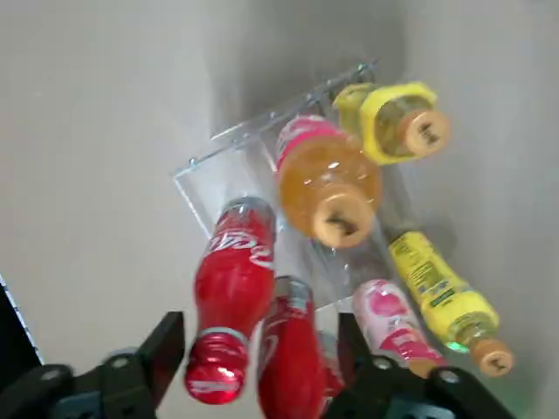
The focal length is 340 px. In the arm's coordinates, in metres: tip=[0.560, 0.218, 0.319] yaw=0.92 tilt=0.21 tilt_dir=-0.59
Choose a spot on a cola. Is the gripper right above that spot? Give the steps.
Cola: pixel (234, 297)
Going straight down, the gripper lands at: (268, 262)
Gap right in the picture ≈ -0.018 m
Gap up in the picture ≈ -0.003 m
Picture right, in the arm's axes = (cos(yaw), sin(yaw)) = (cos(0.92), sin(0.92)) = (0.606, 0.796)
Picture up, in the arm's axes = (-sin(yaw), cos(yaw)) = (-0.796, 0.606)
Move = gap right × picture right + gap up × picture up = -0.018 × (0.606, 0.796) + (-0.003) × (-0.796, 0.606) = (-0.009, -0.016) m
Target = tip + move = (0.560, 0.218) + (-0.009, -0.016) = (0.551, 0.202) m
Length of the move = √((-0.009)² + (-0.016)²) = 0.018 m
Lined up (within 0.02 m)? 0.018 < 0.02, so yes
